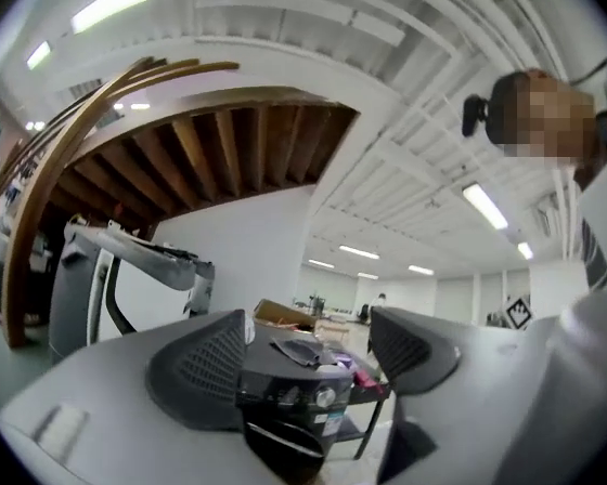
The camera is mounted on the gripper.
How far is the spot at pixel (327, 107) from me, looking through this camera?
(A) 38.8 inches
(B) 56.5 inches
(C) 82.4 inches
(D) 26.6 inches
(A) 38.8 inches
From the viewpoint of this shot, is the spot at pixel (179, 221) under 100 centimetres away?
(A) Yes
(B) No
(B) No
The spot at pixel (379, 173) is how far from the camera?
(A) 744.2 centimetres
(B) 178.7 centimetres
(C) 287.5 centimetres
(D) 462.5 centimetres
(B) 178.7 centimetres
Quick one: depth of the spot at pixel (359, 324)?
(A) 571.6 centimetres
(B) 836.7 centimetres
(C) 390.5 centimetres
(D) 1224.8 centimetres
(A) 571.6 centimetres
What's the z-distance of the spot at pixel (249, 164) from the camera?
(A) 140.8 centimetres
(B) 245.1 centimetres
(A) 140.8 centimetres
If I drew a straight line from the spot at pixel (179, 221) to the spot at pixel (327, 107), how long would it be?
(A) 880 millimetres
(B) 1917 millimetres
(B) 1917 millimetres
